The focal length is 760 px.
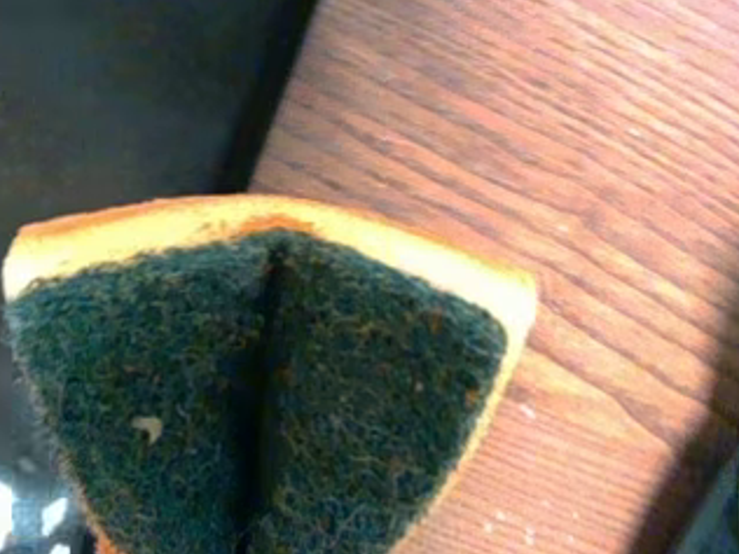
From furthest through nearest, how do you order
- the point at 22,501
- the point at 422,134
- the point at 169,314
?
the point at 422,134 → the point at 22,501 → the point at 169,314

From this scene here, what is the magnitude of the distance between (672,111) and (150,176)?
0.631 feet

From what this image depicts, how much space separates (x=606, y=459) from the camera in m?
0.297

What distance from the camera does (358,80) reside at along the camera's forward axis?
268 millimetres

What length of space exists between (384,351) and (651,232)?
0.825 feet

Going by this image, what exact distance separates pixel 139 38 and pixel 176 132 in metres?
0.032

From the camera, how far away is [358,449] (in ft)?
0.239

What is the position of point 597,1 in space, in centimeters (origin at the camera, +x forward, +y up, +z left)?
(29.5, 9.9, -8.0)

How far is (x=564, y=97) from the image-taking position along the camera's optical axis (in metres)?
0.291

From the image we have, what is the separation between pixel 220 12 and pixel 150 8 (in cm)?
2.3

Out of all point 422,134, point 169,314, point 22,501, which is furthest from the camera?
point 422,134

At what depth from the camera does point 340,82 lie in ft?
0.874

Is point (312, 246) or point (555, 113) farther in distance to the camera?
point (555, 113)

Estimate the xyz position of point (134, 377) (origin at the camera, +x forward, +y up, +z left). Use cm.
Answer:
(6.9, -0.9, 2.2)

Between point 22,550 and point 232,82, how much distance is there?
0.562 ft

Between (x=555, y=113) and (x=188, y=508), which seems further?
(x=555, y=113)

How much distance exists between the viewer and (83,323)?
0.223 ft

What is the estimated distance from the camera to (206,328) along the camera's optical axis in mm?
70

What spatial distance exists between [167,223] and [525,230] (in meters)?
0.227

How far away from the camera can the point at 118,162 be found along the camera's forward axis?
24.2 centimetres

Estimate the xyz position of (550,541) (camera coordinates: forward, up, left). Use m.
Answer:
(0.290, -0.098, -0.066)

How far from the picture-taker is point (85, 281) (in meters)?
0.068

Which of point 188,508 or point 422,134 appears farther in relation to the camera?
point 422,134
